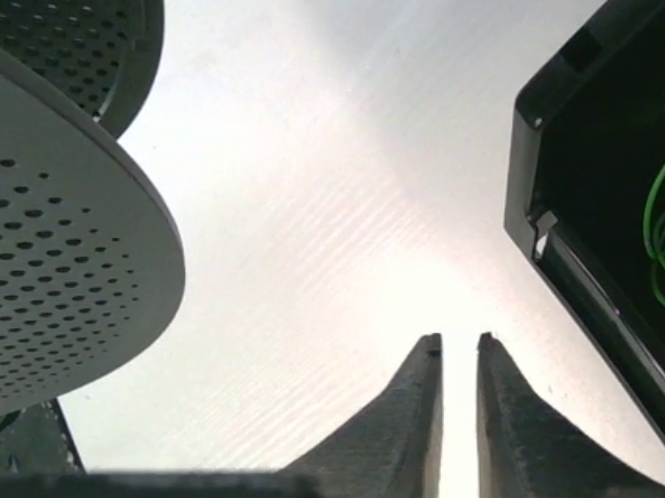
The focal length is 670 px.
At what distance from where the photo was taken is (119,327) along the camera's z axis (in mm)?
145

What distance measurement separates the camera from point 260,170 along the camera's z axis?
314 mm

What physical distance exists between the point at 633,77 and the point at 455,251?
11.7cm

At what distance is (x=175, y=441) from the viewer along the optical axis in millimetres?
363

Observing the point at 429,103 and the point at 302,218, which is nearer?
the point at 429,103

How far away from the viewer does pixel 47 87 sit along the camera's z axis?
83 millimetres

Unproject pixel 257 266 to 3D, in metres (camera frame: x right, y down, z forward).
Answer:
(-0.032, 0.008, 0.317)

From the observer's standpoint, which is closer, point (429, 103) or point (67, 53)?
point (67, 53)

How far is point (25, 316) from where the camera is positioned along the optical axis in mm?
132

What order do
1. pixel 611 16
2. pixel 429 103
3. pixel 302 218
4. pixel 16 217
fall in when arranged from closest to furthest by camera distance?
pixel 16 217
pixel 611 16
pixel 429 103
pixel 302 218

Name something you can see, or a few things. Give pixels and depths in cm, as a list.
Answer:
- black open box (534, 165): 14.7 cm

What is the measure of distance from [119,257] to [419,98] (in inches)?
6.33

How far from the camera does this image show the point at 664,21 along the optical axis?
120 mm

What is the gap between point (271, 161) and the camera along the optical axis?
31.0cm

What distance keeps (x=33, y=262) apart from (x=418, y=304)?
0.160 metres

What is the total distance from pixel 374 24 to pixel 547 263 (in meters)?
0.134

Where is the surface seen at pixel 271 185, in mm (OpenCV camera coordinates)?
(-25, -28, 310)

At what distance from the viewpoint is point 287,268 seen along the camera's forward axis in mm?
303
